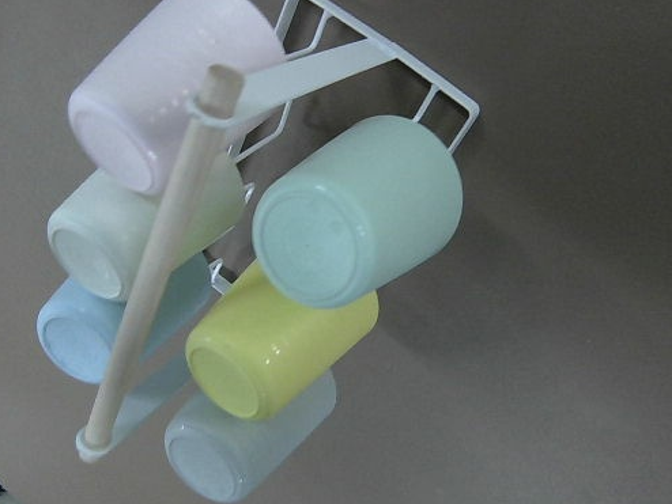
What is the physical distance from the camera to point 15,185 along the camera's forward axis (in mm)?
574

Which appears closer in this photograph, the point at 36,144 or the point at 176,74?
the point at 176,74

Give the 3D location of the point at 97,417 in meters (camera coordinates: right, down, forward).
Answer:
(-0.129, 0.090, 0.345)

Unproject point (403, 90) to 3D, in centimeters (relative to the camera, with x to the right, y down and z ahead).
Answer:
(4.0, -9.5, 37.3)

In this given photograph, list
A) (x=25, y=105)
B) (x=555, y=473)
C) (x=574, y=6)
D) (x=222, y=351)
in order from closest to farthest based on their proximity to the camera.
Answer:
1. (x=222, y=351)
2. (x=574, y=6)
3. (x=555, y=473)
4. (x=25, y=105)

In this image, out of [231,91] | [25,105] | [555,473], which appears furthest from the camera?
[25,105]

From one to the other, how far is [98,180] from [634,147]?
276 mm

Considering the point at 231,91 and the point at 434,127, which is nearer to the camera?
the point at 231,91

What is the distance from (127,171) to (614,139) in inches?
9.66

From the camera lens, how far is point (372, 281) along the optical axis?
25.1 cm

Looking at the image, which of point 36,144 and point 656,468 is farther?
point 36,144

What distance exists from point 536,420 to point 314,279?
0.242 meters

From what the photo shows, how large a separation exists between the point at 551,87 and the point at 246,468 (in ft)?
0.852

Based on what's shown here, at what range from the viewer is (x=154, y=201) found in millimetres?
313

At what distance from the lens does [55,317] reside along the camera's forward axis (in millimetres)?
350

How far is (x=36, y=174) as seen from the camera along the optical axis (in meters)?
0.554

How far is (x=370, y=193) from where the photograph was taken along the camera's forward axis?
0.247 m

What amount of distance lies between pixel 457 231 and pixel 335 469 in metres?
0.251

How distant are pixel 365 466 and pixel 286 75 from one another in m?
0.351

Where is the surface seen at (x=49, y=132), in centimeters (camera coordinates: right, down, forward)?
(-23.4, -9.8, 52.6)

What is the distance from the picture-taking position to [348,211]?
0.780 feet

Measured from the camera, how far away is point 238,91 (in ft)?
0.749

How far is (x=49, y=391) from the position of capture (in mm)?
688
